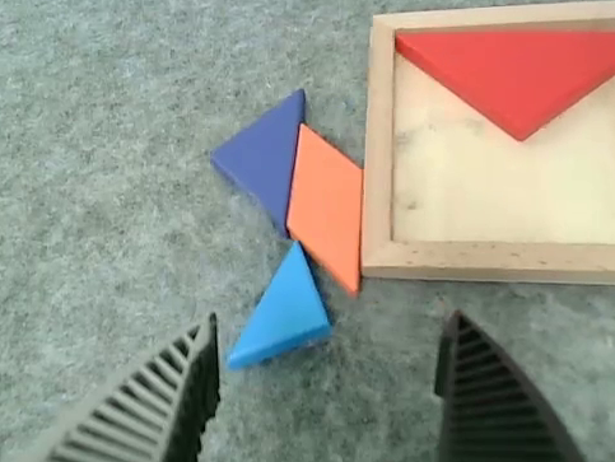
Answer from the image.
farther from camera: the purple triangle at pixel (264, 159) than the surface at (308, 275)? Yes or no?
yes
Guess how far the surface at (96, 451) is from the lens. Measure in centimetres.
I'd say 8.4 centimetres.
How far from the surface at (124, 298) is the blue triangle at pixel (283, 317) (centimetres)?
That's roughly 6.1 centimetres.
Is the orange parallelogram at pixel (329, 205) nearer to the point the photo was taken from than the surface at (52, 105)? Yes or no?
yes
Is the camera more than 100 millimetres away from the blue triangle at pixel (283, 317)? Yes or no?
yes
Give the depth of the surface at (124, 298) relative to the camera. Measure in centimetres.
Roughly 20.0 centimetres from the viewpoint.
